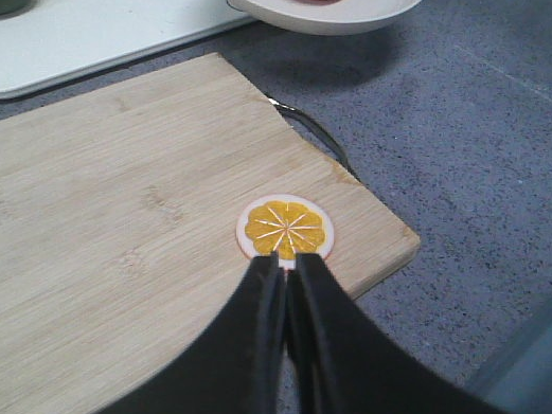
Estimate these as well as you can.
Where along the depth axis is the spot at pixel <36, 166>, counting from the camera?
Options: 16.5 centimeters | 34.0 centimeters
34.0 centimeters

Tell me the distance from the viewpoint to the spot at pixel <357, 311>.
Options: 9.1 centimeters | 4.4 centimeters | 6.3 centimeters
9.1 centimeters

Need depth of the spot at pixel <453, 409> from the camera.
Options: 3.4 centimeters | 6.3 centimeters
6.3 centimeters

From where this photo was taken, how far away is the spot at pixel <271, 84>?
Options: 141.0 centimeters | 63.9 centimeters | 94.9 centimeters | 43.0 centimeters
43.0 centimeters

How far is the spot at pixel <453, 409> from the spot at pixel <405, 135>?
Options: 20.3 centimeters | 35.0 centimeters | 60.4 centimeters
35.0 centimeters

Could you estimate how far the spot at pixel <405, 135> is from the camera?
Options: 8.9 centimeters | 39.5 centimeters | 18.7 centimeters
39.5 centimeters

